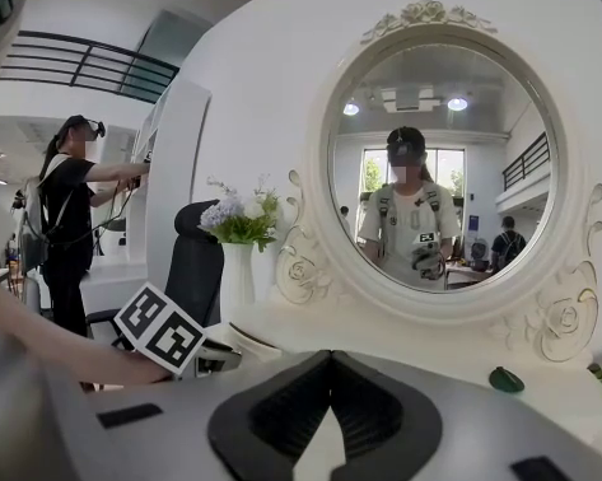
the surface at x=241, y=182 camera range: 0.615m.
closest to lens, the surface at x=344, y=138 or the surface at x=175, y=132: The surface at x=344, y=138.
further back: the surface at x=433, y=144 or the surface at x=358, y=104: The surface at x=358, y=104.
